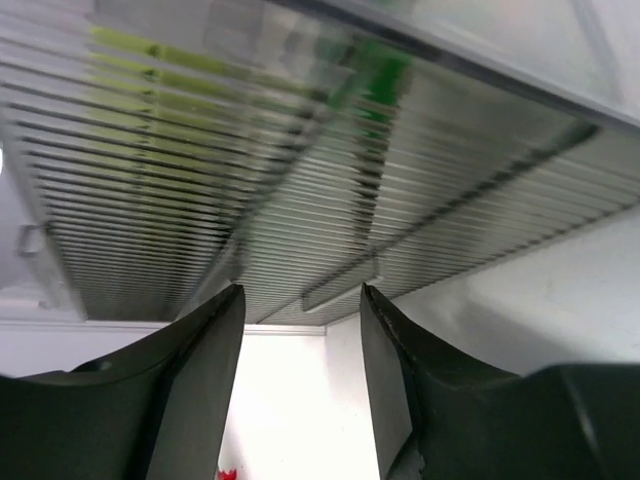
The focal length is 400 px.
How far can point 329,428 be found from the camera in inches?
10.87

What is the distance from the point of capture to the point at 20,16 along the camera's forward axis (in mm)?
65

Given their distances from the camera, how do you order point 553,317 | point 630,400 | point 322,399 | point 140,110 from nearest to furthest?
1. point 630,400
2. point 140,110
3. point 553,317
4. point 322,399

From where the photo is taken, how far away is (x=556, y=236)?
0.141 meters

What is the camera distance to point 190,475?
3.38 inches

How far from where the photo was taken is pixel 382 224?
5.26 inches

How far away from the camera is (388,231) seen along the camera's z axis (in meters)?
0.138

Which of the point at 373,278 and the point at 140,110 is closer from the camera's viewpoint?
the point at 140,110

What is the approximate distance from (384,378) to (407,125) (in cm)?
5.9

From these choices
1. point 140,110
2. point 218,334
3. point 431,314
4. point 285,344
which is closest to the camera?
point 140,110

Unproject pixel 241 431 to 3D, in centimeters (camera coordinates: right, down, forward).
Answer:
(-9.3, 22.6, 46.9)

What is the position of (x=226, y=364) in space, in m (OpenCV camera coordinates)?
(-0.027, 0.036, 0.117)

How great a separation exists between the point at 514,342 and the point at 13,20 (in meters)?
0.168

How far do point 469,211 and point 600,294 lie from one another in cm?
4.9

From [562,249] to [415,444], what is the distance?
105 millimetres

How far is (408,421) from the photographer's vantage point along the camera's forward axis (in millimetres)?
71

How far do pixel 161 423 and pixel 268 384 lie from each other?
0.353 m

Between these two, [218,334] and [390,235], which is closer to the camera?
[218,334]

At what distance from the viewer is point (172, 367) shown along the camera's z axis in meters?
0.076

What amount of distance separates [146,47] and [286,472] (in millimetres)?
349

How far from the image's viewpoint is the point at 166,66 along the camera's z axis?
2.95 inches

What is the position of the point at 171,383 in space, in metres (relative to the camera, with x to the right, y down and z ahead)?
(-0.027, 0.026, 0.073)

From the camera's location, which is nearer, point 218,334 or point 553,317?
point 218,334
